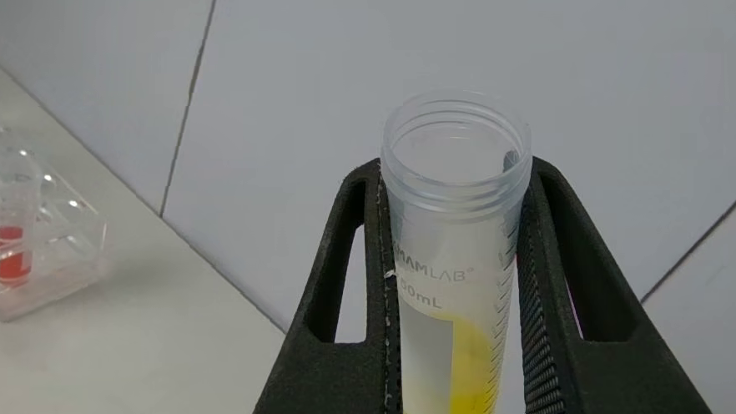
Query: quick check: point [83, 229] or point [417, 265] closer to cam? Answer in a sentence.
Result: When point [83, 229] and point [417, 265] are compared by distance to the camera, the closer is point [417, 265].
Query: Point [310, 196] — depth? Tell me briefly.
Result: The camera sees point [310, 196] at a depth of 46.6 cm.
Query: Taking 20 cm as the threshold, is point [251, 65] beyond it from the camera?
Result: Yes.
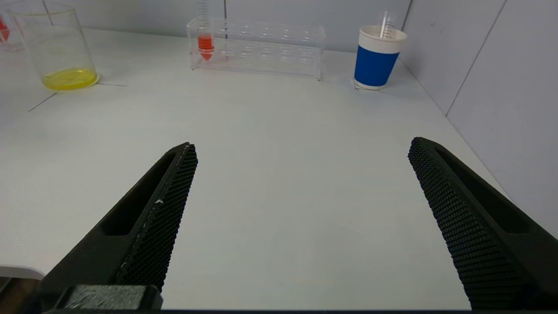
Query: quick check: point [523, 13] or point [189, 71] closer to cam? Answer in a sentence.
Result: When point [523, 13] and point [189, 71] are compared by distance to the camera, the closer is point [523, 13].
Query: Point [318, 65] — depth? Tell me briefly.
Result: The camera sees point [318, 65] at a depth of 52.4 cm.
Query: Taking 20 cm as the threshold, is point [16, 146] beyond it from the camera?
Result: Yes.
